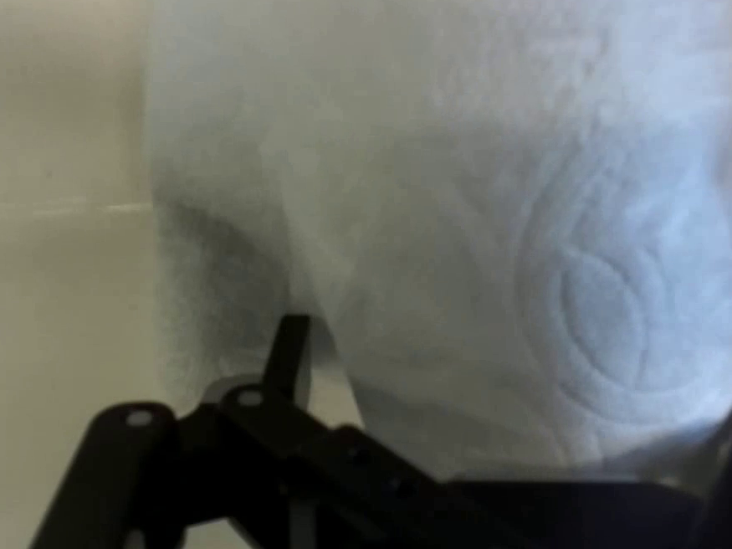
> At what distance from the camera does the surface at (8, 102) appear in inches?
About 5.2 inches.
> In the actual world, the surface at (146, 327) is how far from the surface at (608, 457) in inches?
Looks like 4.7 inches.
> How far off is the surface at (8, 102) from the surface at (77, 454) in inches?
Roughly 3.2 inches.
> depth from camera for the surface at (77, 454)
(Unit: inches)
Roughly 3.9 inches.
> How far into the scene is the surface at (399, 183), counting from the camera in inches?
The depth is 5.4 inches.
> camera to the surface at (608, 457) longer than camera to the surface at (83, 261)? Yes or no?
No
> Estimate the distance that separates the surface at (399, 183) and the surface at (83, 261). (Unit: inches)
Approximately 3.3 inches.
